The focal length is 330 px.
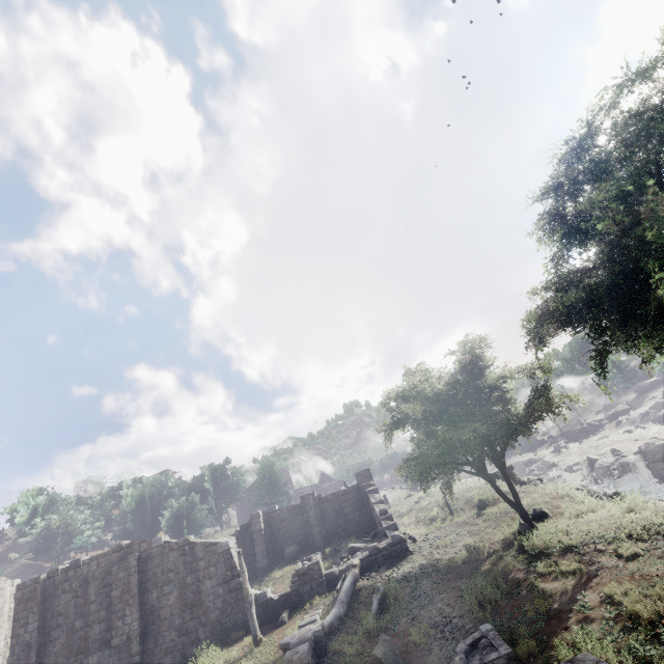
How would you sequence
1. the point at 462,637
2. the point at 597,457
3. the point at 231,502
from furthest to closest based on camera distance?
the point at 231,502 > the point at 597,457 > the point at 462,637

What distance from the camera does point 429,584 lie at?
13711 millimetres

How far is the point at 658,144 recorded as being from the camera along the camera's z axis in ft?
28.7

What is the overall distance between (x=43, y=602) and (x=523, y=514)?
24766mm

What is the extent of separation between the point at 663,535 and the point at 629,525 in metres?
1.00

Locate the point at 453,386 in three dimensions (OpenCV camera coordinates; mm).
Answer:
(6426, 2871, 17500)

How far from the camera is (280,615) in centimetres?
1658

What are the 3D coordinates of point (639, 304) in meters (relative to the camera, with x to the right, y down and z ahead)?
(7.78, -0.70, 8.40)

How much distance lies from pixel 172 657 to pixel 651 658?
19385mm

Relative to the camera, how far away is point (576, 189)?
10555 millimetres

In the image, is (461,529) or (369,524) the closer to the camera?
(461,529)

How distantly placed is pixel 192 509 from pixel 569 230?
168 feet

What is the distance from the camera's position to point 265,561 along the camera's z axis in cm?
2431

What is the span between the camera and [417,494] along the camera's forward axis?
40969mm

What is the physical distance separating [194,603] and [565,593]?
1700cm

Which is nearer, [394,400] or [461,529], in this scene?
[394,400]

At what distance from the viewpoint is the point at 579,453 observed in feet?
186

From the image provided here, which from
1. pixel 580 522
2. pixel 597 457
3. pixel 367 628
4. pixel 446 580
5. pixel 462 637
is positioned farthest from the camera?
pixel 597 457

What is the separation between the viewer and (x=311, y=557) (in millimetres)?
18391

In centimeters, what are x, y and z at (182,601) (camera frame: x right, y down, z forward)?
(-775, 1393, 1717)

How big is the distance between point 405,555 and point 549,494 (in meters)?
11.3

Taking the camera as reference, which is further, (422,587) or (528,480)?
(528,480)

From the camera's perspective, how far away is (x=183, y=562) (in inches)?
709
